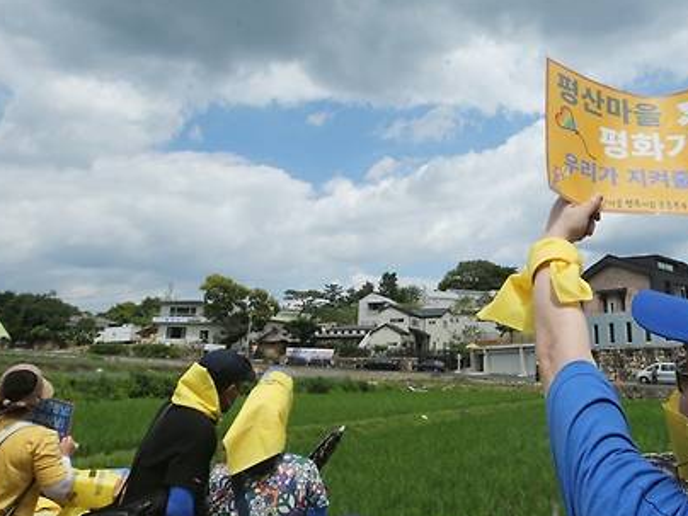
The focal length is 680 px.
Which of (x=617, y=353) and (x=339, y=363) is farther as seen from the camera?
(x=339, y=363)

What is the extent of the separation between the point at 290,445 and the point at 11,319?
2167 inches

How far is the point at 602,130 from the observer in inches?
81.8

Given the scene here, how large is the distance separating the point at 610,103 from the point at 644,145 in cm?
17

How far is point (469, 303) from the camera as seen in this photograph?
206 feet

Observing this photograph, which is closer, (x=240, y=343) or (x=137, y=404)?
(x=137, y=404)

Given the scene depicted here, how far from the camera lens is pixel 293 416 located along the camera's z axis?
17927 millimetres

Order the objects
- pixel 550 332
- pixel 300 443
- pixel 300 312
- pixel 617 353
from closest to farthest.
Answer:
pixel 550 332, pixel 300 443, pixel 617 353, pixel 300 312

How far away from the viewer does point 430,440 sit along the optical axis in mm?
13098

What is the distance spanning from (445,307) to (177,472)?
216 feet

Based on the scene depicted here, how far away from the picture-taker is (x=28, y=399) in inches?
133

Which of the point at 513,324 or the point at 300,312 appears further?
the point at 300,312

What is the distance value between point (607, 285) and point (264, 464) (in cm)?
3819

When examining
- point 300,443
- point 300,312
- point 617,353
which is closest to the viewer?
point 300,443

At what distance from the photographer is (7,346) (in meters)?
53.9

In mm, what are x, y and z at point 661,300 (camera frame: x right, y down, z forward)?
(579, 78, 1211)

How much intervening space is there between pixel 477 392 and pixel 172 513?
27.3 metres

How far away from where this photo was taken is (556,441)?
1.06 metres

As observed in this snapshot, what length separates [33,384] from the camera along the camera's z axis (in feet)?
11.3

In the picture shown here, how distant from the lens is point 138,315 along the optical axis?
80.3 m

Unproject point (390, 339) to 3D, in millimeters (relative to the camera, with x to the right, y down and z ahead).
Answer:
(4009, 6950, 57346)

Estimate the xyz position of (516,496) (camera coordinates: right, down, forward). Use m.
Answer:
(1.97, 2.71, 7.60)

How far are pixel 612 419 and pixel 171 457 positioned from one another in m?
2.39
